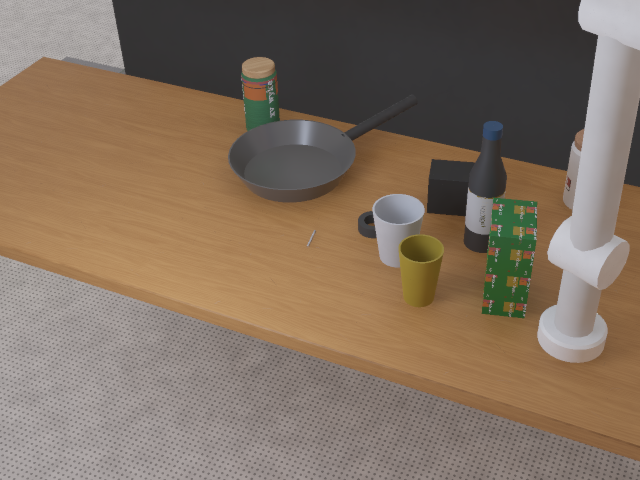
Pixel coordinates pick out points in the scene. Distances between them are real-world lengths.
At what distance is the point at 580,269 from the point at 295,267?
0.486 meters

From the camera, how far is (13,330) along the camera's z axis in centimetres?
275.3

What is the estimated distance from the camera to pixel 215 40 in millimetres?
2265

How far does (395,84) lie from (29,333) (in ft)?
4.563

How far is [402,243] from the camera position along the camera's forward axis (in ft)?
4.573

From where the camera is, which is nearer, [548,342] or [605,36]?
[605,36]

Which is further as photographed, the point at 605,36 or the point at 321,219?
the point at 321,219

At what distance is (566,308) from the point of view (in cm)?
129.0

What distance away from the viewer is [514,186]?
166.8cm

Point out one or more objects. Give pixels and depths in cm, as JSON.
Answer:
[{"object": "cup", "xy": [420, 273], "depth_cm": 136.9}, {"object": "jar", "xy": [260, 92], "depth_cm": 175.7}]

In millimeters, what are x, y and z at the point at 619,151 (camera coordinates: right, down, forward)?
(366, -108, 1104)

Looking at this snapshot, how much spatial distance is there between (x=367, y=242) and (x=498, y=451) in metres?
1.034

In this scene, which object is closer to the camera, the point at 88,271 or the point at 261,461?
the point at 88,271

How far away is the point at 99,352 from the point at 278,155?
1178mm

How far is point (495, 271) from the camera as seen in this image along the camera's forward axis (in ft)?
4.425

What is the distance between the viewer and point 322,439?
2393 mm

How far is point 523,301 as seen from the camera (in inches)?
54.12

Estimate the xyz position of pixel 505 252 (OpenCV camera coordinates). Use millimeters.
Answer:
(272, 18, 1323)
